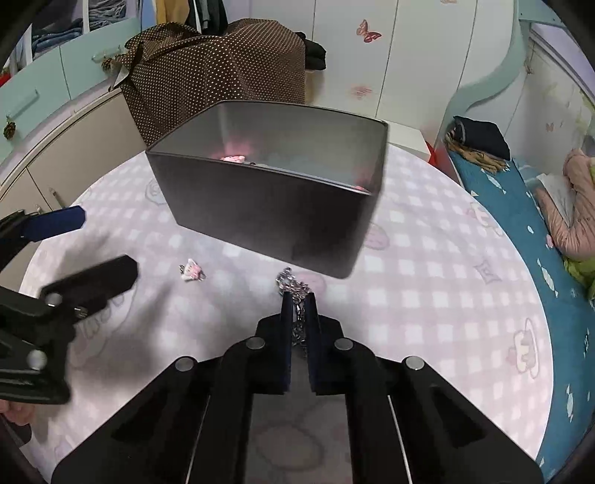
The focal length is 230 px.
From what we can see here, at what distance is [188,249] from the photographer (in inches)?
6.03

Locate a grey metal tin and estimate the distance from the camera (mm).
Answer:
[267,215], 119 mm

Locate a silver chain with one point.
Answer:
(291,284)

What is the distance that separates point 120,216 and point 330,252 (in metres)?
0.199

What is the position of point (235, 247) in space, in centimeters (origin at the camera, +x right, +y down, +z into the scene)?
(-4.2, 0.4, 15.5)

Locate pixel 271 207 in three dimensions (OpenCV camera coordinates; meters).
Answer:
(-0.013, -0.017, 0.113)

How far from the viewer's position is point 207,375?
67 millimetres

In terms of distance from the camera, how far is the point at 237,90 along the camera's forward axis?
1.528ft

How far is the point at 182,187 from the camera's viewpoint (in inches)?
5.00

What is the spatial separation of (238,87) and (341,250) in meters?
0.544

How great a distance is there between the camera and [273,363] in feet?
0.236

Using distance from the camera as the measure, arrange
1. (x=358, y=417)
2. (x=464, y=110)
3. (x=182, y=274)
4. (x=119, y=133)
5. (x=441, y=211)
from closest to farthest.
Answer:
1. (x=358, y=417)
2. (x=182, y=274)
3. (x=441, y=211)
4. (x=119, y=133)
5. (x=464, y=110)

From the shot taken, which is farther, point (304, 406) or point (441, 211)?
point (441, 211)

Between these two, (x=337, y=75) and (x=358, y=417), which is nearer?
(x=358, y=417)

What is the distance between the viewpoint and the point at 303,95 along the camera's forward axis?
80.2cm

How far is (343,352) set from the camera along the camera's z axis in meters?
0.073

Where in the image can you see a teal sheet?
(539, 231)

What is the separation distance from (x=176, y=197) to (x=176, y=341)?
3.65 inches

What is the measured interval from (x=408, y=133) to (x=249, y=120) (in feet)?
3.627

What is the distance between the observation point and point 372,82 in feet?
3.078
